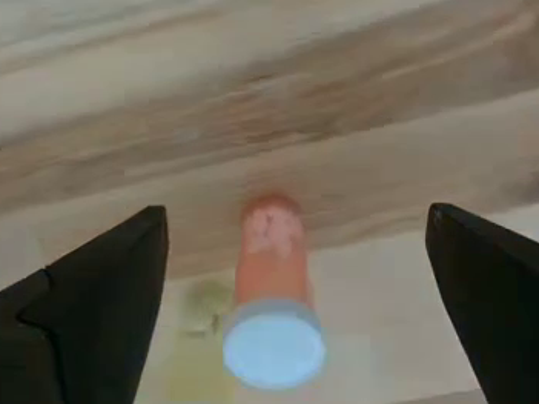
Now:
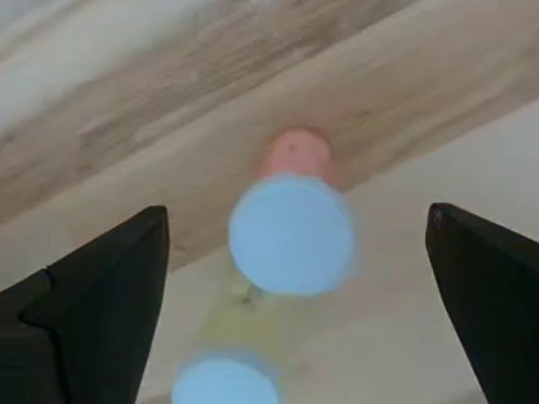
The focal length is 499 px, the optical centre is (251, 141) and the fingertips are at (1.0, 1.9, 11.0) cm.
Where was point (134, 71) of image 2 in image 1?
[136, 116]
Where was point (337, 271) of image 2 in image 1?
[306, 369]
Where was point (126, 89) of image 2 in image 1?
[126, 130]
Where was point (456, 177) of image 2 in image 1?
[406, 260]
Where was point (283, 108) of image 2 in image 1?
[271, 179]
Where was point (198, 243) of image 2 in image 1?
[174, 268]
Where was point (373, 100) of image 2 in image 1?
[350, 189]
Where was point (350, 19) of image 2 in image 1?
[351, 120]
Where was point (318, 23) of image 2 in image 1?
[321, 117]
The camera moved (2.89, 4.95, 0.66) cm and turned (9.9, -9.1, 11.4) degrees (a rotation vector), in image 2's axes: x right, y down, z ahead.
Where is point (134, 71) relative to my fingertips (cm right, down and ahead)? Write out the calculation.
In image 1: (136, 116)
Lens distortion: small
Corrected for the turn = (136, 116) rotated by (-9.9, 9.1, -11.4) degrees = (222, 217)
Shift in y = 217 - 71 = 146 px
Pixels from centre = 217 - 141 = 76 px
Depth = (focal length * move down - pixels from centre * move ahead) / shift = (499 * 4.95 - 76 * 0.66) / 146 = (2470.05 - 50.16) / 146 = 2419.89 / 146 = 16.6 cm
Right of the camera = (x - centre x) * depth / focal length = (134 - 251) * 16.6 / 499 = -3.9 cm
Down from the camera = (y - centre y) * depth / focal length = (71 - 141) * 16.6 / 499 = -2.3 cm
From the fingertips = (right, down, depth) - fingertips = (-3.9, -2.3, 16.6) - (1.0, 1.9, 11.0) = (-4.9, -4.2, 5.6) cm
Between the fingers? no
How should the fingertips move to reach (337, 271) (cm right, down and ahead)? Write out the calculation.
In image 1: (306, 369)
Lens distortion: small
Corrected for the turn = (306, 369) rotated by (-9.9, 9.1, -11.4) degrees = (459, 468)
Shift in y = 468 - 271 = 197 px
Pixels from centre = 468 - 141 = 327 px
Depth = (focal length * move down - pixels from centre * move ahead) / shift = (499 * 4.95 - 327 * 0.66) / 197 = (2470.05 - 215.82) / 197 = 2254.23 / 197 = 11.4 cm
Right of the camera = (x - centre x) * depth / focal length = (337 - 251) * 11.4 / 499 = 2.0 cm
Down from the camera = (y - centre y) * depth / focal length = (271 - 141) * 11.4 / 499 = 3.0 cm
From the fingertips = (right, down, depth) - fingertips = (2.0, 3.0, 11.4) - (1.0, 1.9, 11.0) = (1.0, 1.1, 0.4) cm
Between the fingers? maybe
